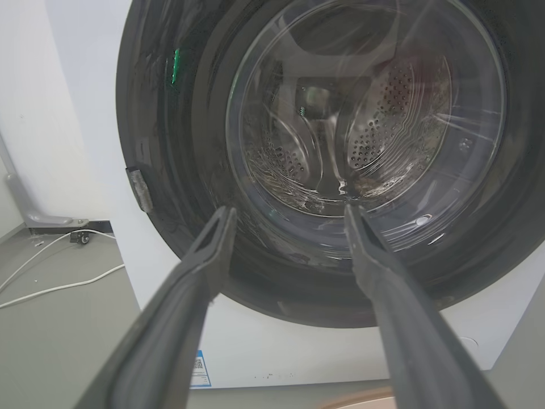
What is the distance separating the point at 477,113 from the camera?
11.42 inches

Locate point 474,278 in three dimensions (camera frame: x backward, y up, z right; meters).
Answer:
(-0.326, -0.093, 0.252)

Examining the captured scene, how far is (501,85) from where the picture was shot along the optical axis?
25.7 cm

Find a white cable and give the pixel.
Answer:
[11,278]

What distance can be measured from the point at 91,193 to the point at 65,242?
205mm

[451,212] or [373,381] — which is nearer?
[451,212]

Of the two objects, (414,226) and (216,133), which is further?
(414,226)

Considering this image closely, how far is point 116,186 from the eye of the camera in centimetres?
32.4

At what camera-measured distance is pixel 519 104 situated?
253 mm

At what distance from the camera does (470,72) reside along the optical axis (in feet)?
0.894

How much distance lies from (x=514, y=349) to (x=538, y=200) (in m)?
0.473

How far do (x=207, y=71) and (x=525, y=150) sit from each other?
33.7 cm

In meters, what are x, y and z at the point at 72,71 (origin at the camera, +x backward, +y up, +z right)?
(-0.273, 0.128, -0.192)

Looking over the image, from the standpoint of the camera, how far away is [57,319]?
2.375ft

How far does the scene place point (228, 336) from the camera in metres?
0.443

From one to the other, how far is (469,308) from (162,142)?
0.488 m

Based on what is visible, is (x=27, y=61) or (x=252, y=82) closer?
(x=252, y=82)

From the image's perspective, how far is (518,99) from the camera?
0.250 meters
